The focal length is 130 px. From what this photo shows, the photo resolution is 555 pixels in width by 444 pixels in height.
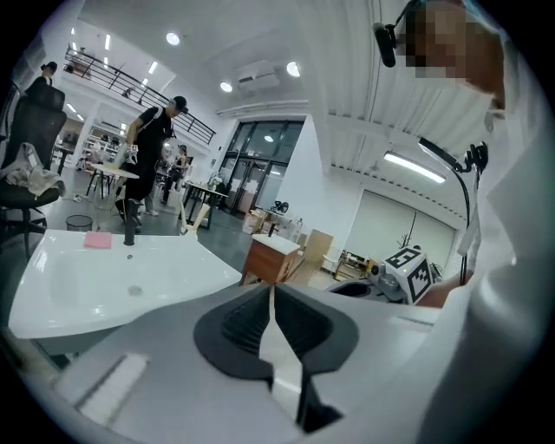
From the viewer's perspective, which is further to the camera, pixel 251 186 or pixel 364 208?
pixel 251 186

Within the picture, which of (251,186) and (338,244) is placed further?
(251,186)

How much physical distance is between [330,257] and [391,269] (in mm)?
3712

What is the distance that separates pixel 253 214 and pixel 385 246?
3884 mm

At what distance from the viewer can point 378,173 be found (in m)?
2.789

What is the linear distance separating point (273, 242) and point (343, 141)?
2.510 metres

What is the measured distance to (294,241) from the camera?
11.827 ft

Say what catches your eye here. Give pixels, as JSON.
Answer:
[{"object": "railed mezzanine", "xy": [122, 74]}]

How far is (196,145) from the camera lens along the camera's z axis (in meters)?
5.167

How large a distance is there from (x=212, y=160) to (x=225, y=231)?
445.6 cm

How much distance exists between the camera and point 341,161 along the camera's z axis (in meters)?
3.124

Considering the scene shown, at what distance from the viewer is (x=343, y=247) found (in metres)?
3.372

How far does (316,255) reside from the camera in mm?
3566

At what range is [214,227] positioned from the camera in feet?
8.912

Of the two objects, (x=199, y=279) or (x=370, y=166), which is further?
(x=370, y=166)

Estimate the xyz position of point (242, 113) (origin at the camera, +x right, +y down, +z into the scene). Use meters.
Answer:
(-1.518, -5.133, 5.151)

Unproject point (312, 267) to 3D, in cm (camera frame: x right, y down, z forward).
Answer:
(99.4, 122.9, 320.0)

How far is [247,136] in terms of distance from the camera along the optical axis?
535.4 centimetres
